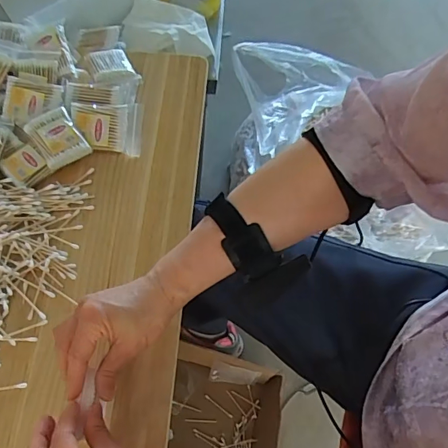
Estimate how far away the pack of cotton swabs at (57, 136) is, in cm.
55.9
